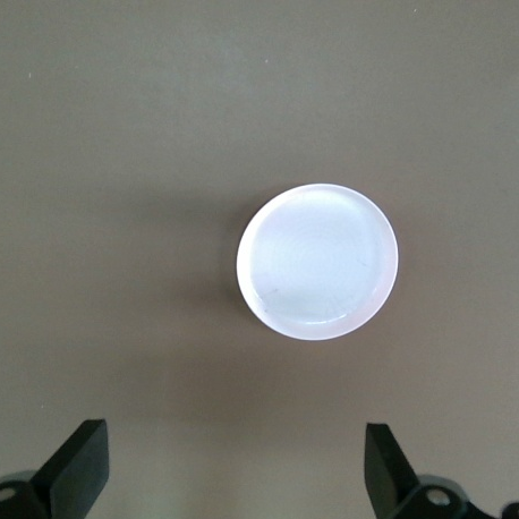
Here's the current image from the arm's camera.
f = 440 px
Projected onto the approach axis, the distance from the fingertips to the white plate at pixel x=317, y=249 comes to fourteen inches.
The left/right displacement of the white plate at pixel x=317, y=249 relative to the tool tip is three inches to the right.
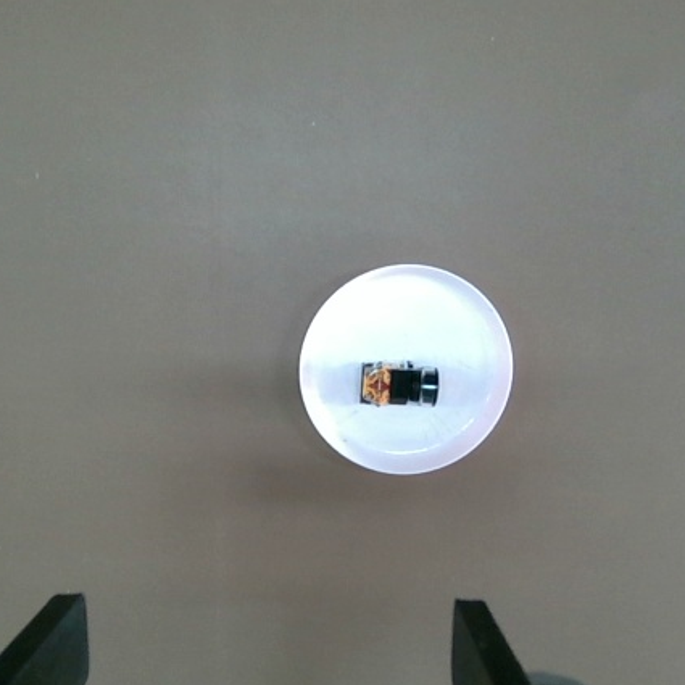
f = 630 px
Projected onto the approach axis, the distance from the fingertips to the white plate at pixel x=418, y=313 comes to sixteen inches.
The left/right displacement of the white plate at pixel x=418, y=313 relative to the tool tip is four inches to the right.
